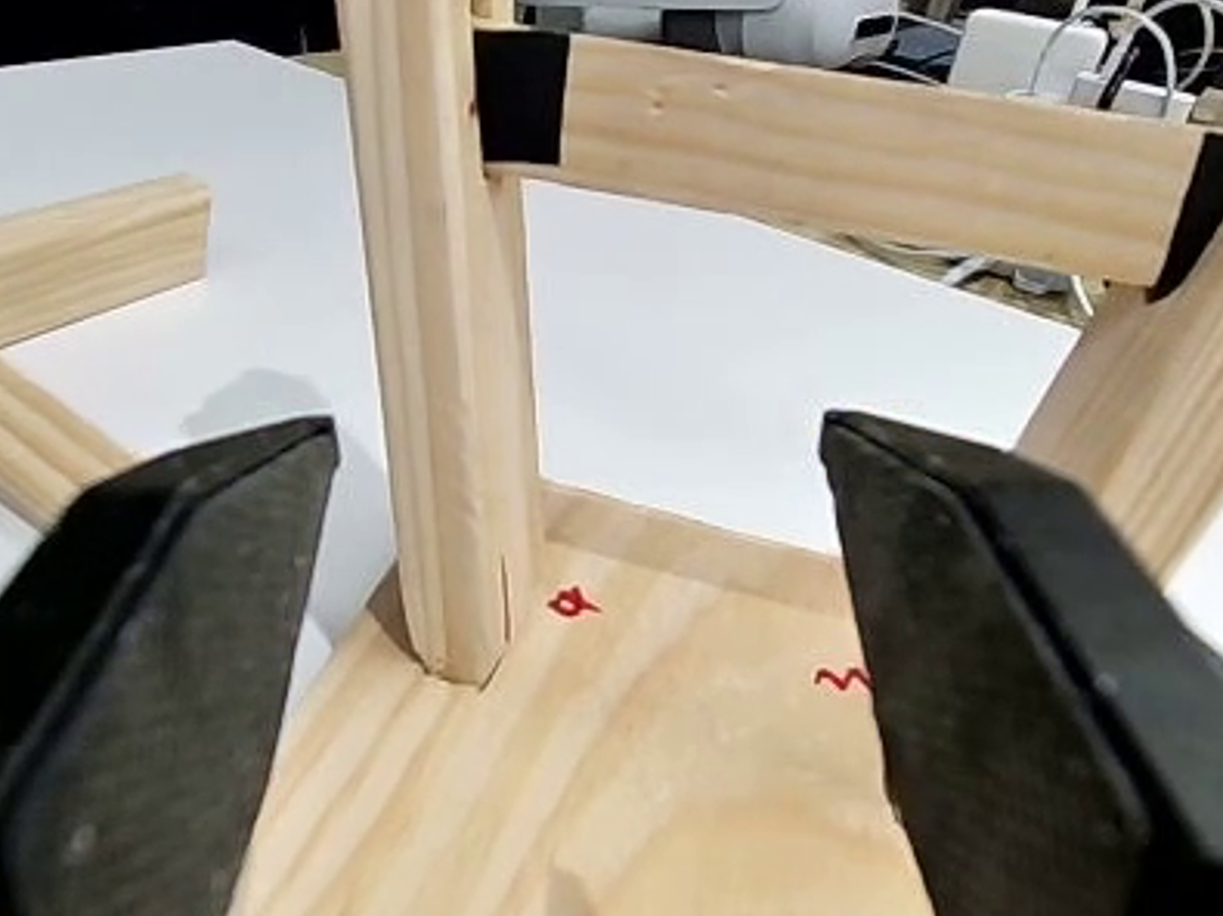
Let's figure out how wide the crossbar is. [millimetres] Roughly is fine.
Answer:
24 mm
Estimate the camera's range to the crossbar.
A) 145 mm B) 597 mm C) 1210 mm D) 295 mm
Answer:
A)
Give an estimate of the overall length of the crossbar.
A) 114 mm B) 27 mm C) 56 mm
Answer:
A)
